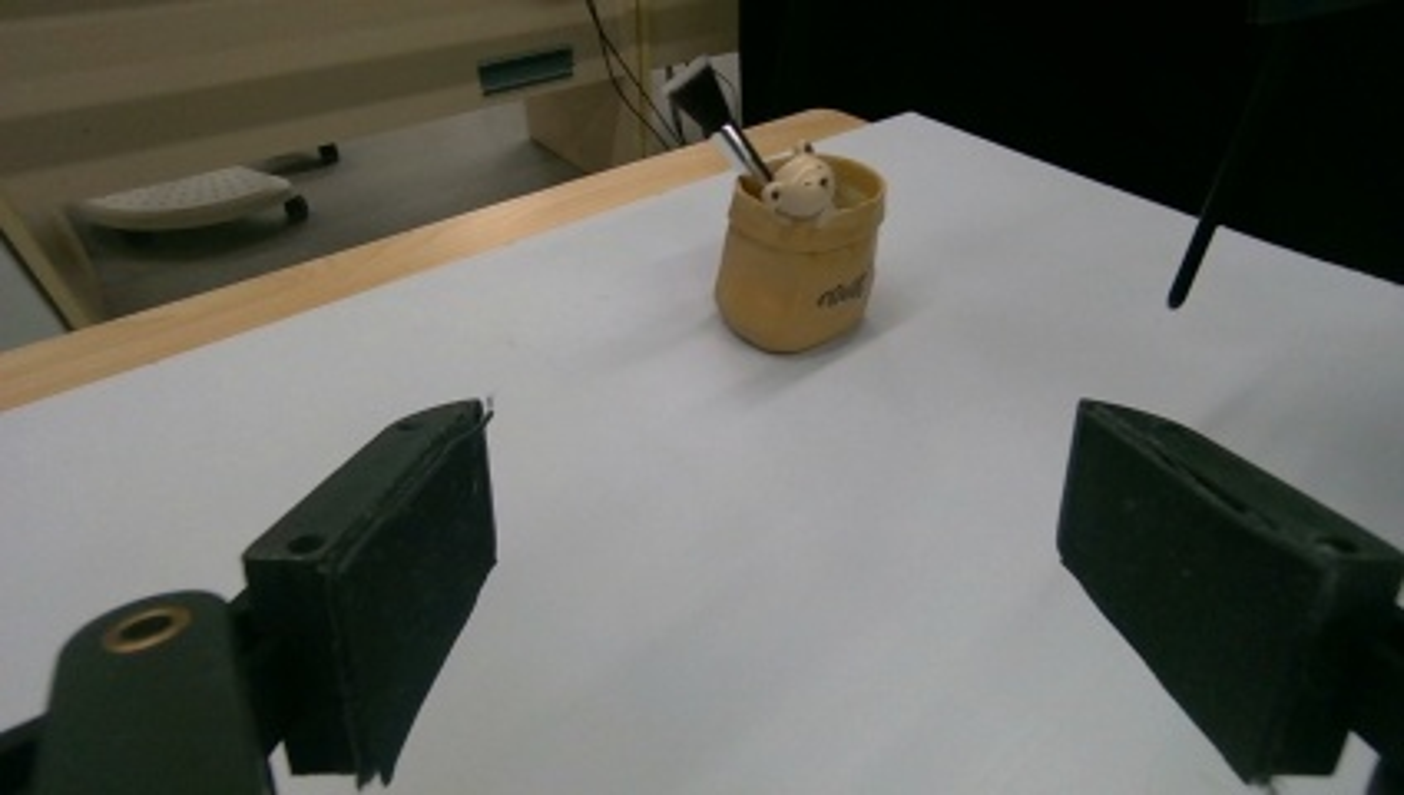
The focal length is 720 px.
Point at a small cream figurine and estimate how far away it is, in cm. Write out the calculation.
Pixel: (796, 193)
Edges: (778, 216), (828, 166)
Size in pixels = sqrt((828 - 778)^2 + (216 - 166)^2) = 71 px
Real size ≈ 3.0 cm
Depth = focal length * real size / size in pixels = 720 * 3.0 / 71 = 30.4 cm
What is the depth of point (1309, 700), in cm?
6.4
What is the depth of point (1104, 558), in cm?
8.9
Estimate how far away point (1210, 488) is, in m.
0.07
